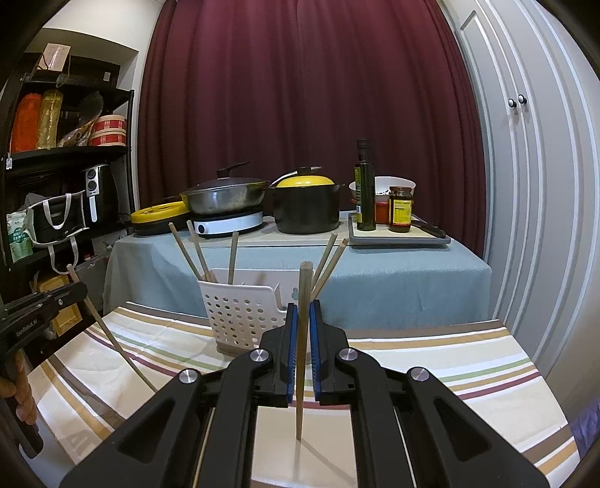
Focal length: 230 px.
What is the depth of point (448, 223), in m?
0.807
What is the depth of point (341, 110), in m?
0.863
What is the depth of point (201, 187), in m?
0.655
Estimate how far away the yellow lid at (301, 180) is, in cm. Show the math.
Real size ~ 15.7 cm
Opposite edges: (280, 181), (331, 179)
Apparent size = sqrt((331 - 280)**2 + (181 - 179)**2) = 51 px
Distance = focal length * real size / apparent size = 230 * 15.7 / 51 = 70.8 cm
